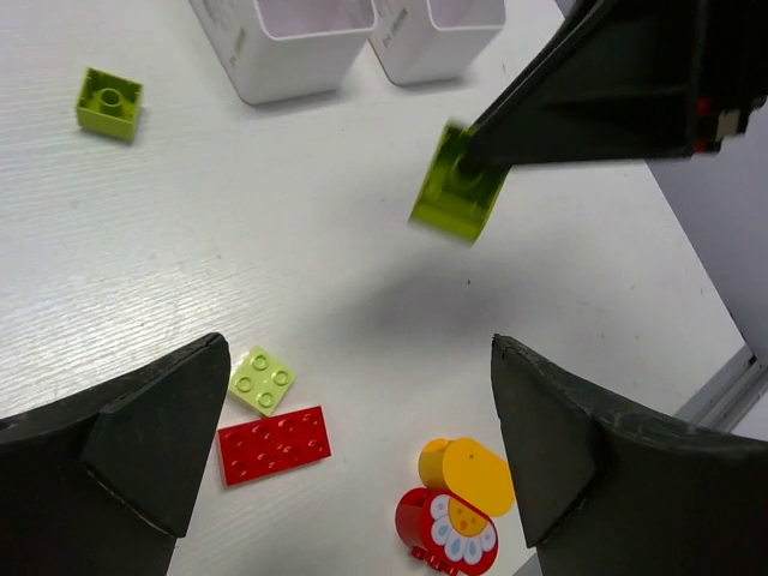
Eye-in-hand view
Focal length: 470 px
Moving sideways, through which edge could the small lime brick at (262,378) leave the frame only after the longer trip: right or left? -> Right
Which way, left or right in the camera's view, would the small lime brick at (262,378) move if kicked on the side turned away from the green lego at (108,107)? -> Left
